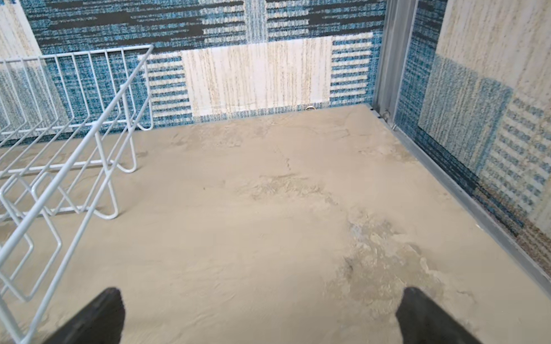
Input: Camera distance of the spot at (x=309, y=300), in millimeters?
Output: 241mm.
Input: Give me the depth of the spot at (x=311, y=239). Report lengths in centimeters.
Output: Estimated at 28.6cm.
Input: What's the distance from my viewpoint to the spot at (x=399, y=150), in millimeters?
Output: 393mm, roughly.
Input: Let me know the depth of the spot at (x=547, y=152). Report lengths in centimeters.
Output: The depth is 28.0cm.
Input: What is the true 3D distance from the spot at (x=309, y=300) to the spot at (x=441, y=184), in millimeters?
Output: Best guess: 209mm.
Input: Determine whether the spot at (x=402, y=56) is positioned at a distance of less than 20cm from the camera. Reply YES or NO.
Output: NO
